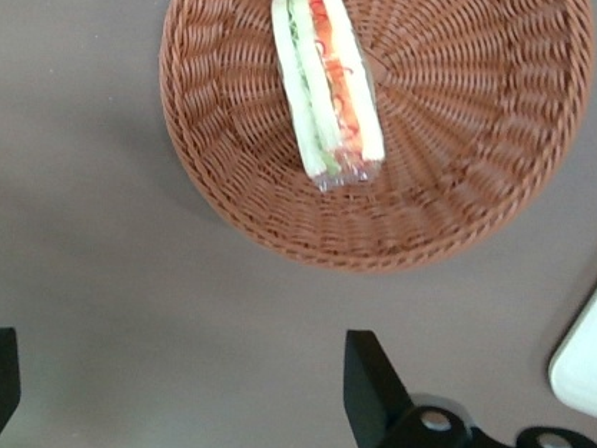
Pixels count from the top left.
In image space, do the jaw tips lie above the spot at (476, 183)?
No.
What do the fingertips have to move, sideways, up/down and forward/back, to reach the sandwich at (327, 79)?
Move the gripper 7.6 cm right, 7.0 cm up and 19.9 cm forward.
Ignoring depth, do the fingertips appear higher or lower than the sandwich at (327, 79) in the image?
In the image, the fingertips appear lower than the sandwich at (327, 79).
